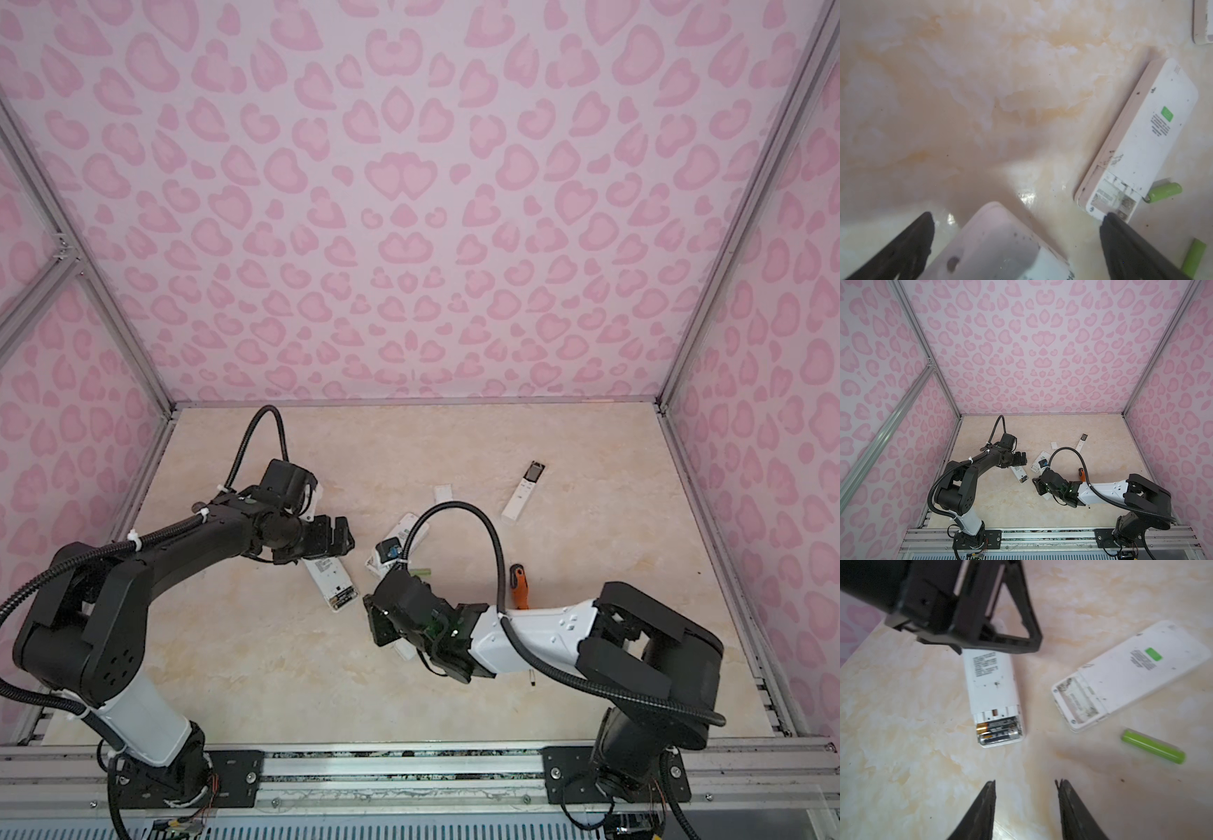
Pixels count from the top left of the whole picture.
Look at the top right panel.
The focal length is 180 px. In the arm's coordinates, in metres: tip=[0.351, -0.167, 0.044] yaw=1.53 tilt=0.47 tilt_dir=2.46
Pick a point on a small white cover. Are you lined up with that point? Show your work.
Small white cover: pixel (1208, 7)
Spot straight below the gripper: (1000, 191)
Error right in the picture ≈ 0.191 m
Error up in the picture ≈ 0.141 m
Picture right, in the arm's axes = (cos(yaw), sin(yaw)) = (cos(1.53), sin(1.53)) = (0.041, 0.999)
Picture up, in the arm's axes = (-sin(yaw), cos(yaw)) = (-0.999, 0.041)
Move = error right * picture right + error up * picture up = 0.191 * (0.041, 0.999) + 0.141 * (-0.999, 0.041) = (-0.133, 0.197) m
Target = tip + move = (0.351, -0.167) + (-0.133, 0.197) = (0.218, 0.030) m
Length of the move = sqrt((-0.133)^2 + 0.197^2) = 0.238 m
Lined up (within 0.02 m)? 0.238 >= 0.02, so no
